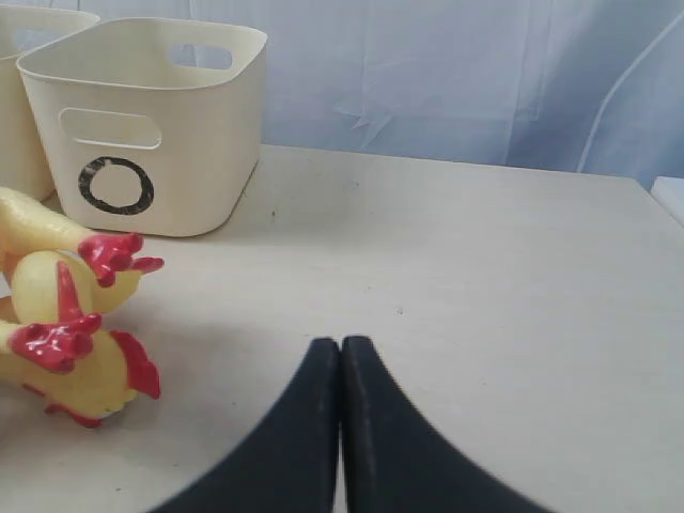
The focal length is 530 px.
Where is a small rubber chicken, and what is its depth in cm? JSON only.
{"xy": [87, 369], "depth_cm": 29.4}
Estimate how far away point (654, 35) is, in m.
0.69
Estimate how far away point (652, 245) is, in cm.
54.5
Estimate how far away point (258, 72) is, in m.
0.52
